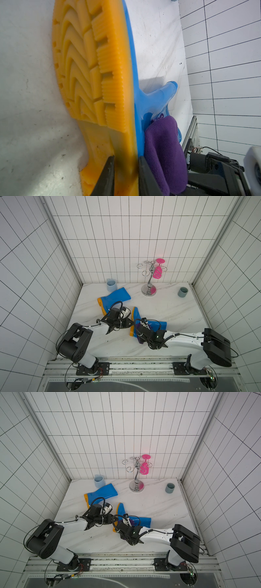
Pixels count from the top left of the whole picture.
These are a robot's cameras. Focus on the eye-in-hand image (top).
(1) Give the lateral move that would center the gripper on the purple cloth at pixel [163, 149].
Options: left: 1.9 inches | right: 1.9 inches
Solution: right: 1.9 inches
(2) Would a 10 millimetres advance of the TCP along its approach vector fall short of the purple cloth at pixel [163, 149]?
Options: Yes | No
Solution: Yes
